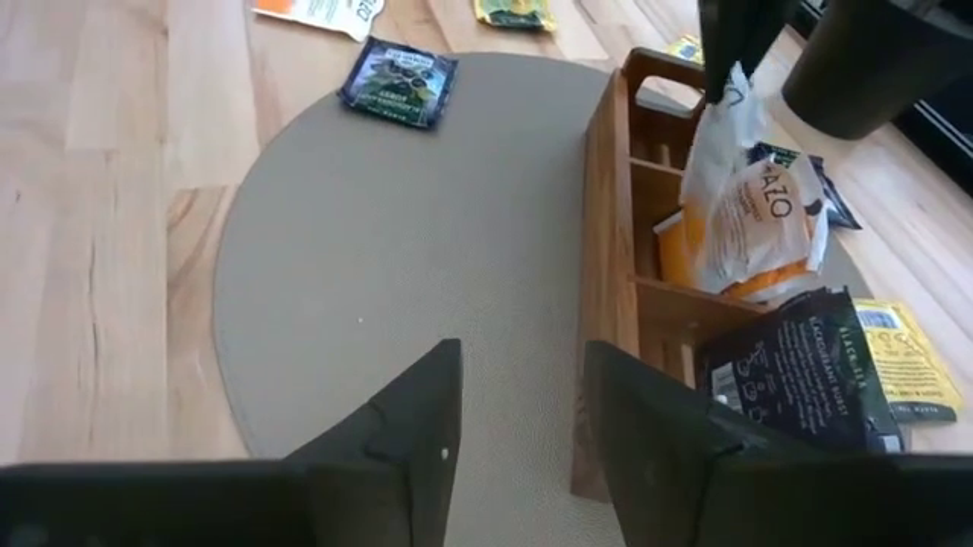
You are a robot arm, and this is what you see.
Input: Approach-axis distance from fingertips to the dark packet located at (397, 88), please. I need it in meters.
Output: 0.242 m
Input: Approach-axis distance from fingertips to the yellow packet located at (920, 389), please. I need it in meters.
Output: 0.132 m
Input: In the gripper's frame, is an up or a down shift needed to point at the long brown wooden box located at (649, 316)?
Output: down
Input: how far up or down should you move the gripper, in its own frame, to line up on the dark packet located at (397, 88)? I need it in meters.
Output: 0.057 m up
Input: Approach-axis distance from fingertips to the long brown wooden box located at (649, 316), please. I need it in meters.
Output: 0.112 m
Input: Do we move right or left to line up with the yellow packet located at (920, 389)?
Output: right
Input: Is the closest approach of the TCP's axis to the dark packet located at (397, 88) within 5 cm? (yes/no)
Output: no
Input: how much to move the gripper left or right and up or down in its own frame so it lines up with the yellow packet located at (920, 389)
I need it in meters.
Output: 0.227 m to the right, 0.095 m down
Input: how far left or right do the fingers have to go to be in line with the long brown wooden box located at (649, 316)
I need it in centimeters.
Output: 6.7 cm to the right
